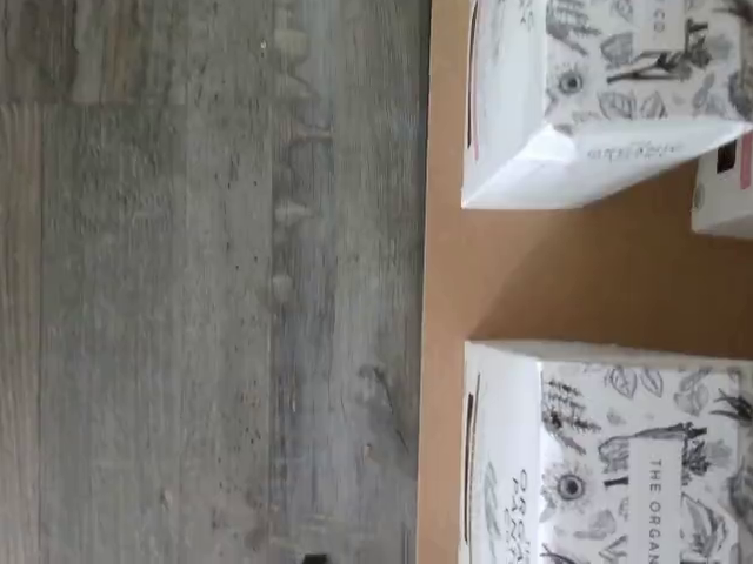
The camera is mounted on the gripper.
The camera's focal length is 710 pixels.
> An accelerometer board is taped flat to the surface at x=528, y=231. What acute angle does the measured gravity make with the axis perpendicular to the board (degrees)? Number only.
0
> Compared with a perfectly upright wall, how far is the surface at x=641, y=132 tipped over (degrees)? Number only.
12
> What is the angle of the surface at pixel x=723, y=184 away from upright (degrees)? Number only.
0
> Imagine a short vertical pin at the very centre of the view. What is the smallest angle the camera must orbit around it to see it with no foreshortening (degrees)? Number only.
87
